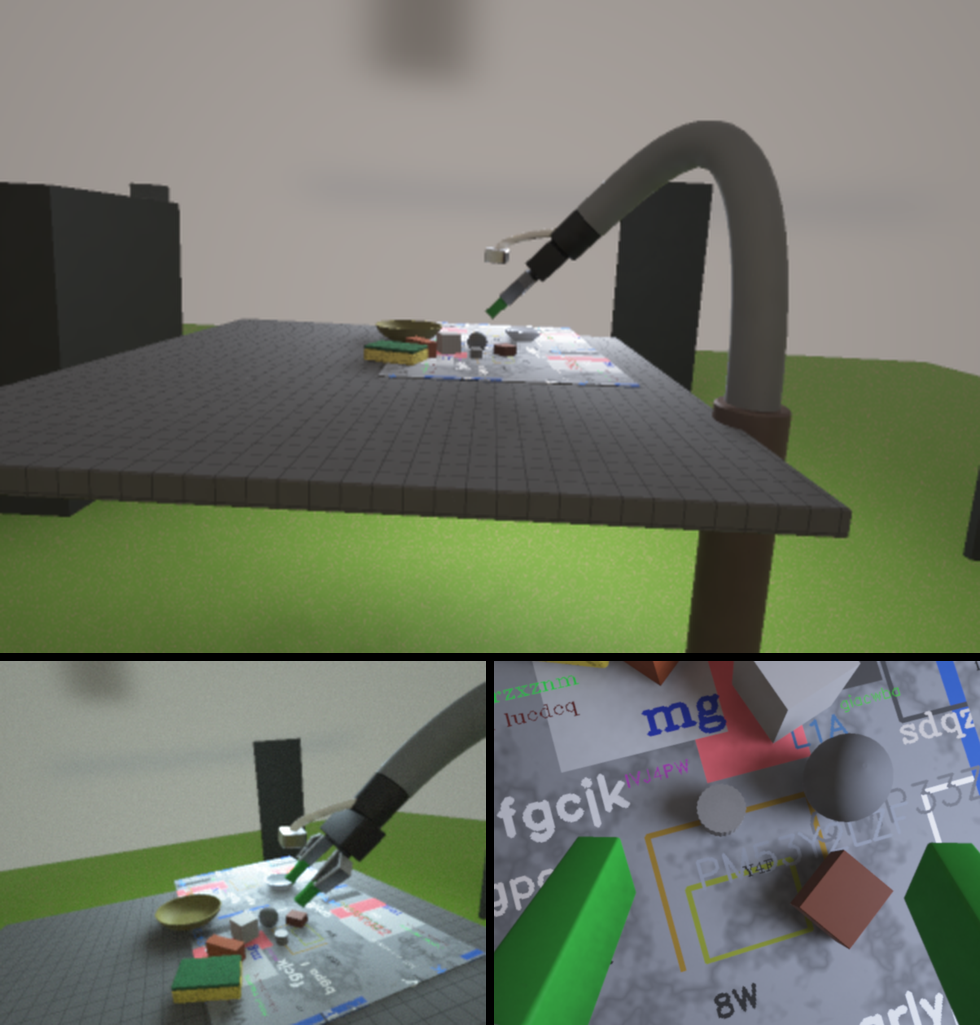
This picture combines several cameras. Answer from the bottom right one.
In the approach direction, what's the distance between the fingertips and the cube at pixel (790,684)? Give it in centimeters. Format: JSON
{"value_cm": 9.0}
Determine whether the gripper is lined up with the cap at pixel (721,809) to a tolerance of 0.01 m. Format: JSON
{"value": false}
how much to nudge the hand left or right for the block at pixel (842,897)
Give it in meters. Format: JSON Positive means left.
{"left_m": -0.036}
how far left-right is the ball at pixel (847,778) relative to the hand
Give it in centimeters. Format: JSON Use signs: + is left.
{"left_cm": -3.4}
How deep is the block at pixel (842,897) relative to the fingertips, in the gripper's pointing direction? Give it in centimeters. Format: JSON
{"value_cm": 4.5}
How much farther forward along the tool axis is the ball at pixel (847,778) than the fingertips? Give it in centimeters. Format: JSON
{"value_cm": 6.5}
